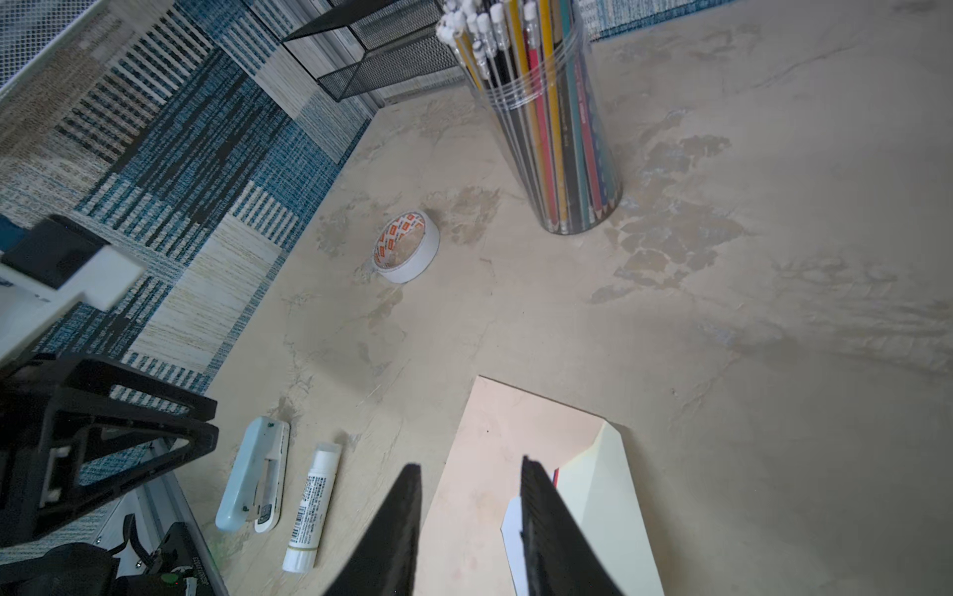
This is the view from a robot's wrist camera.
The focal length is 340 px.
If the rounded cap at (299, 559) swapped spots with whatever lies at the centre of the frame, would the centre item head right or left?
left
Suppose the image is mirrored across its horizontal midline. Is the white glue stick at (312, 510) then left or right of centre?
left
